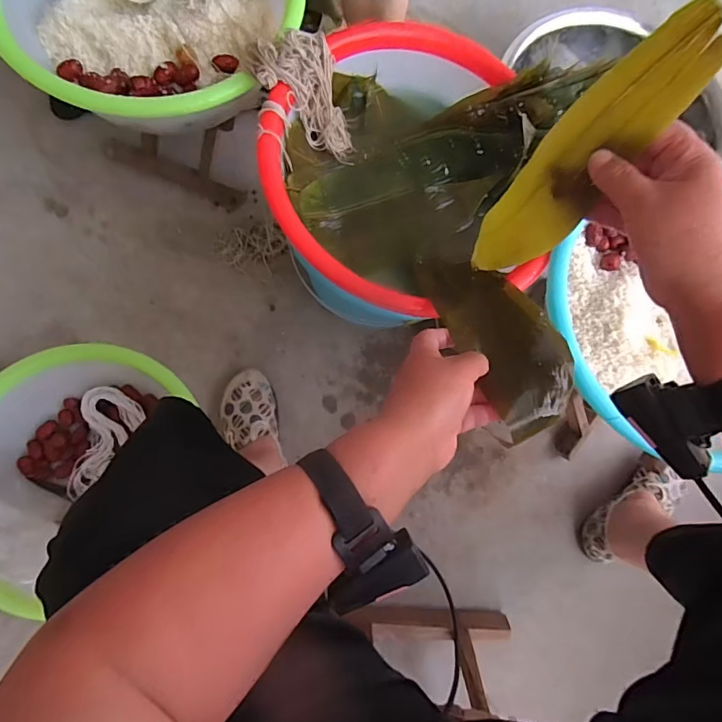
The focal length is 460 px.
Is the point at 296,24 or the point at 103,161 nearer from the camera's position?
the point at 296,24

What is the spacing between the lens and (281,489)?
0.29 metres

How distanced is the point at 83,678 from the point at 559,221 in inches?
16.50

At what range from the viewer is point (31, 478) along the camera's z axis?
2.412 ft

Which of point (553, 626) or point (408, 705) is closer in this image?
point (408, 705)

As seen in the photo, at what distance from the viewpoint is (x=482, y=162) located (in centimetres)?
58.7

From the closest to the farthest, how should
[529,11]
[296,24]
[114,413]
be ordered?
[296,24] < [114,413] < [529,11]

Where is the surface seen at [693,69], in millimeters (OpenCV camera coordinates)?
(191, -168, 262)

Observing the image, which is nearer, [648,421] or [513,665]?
[648,421]

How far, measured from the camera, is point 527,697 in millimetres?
750

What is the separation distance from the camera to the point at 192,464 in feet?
1.55

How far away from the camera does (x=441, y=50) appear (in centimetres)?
57.7

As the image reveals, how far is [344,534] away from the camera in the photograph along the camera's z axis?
0.29m

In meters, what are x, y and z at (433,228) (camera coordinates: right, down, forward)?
(0.094, -0.173, 0.590)

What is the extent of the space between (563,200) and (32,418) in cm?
82.1

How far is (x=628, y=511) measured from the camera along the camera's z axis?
0.77 meters

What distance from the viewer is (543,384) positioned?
1.279 feet

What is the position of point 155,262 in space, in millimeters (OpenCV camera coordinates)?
(-387, -187, 839)

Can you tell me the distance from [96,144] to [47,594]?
852 mm

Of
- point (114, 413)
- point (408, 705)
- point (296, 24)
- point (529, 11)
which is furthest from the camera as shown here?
point (529, 11)

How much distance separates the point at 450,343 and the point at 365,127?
1.218ft

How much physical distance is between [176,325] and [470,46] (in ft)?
2.09

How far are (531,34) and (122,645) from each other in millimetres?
1053
